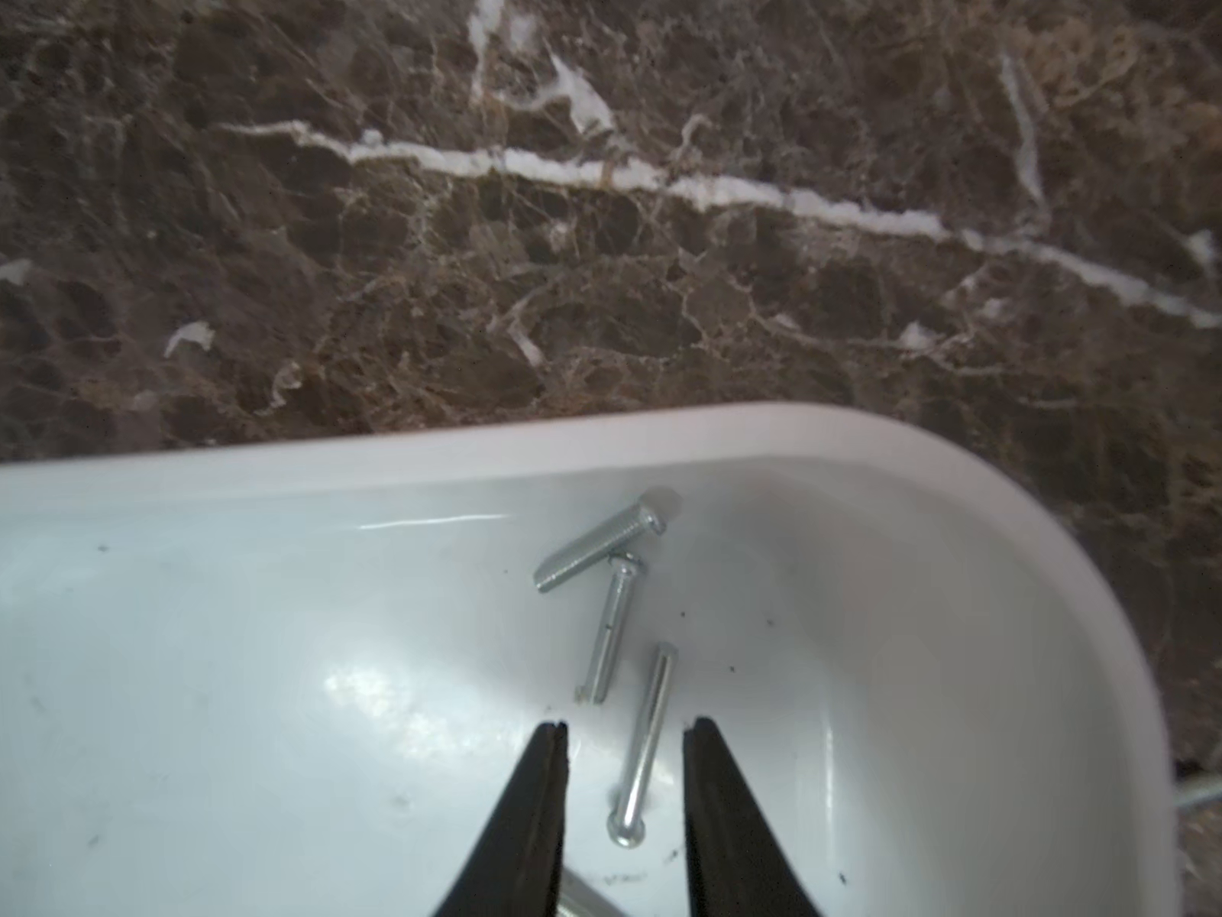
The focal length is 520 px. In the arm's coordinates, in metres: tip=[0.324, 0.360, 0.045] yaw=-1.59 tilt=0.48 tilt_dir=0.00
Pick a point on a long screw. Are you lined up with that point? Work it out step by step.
Long screw: at (644, 739)
Spot straight below the gripper: (621, 687)
Gap right in the picture ≈ 0.005 m
Gap up in the picture ≈ -0.012 m
Picture right, in the arm's axes = (cos(yaw), sin(yaw)) = (cos(-1.59), sin(-1.59)) = (-0.019, -1.000)
Picture up, in the arm's axes = (-sin(yaw), cos(yaw)) = (1.000, -0.019)
Move = gap right × picture right + gap up × picture up = 0.005 × (-0.019, -1.000) + (-0.012) × (1.000, -0.019) = (-0.012, -0.005) m
Goal = tip + move = (0.324, 0.360) + (-0.012, -0.005) = (0.312, 0.355) m
Distance to move = √((-0.012)² + (-0.005)²) = 0.013 m
Lined up (within 0.02 m)? 0.013 < 0.02, so yes
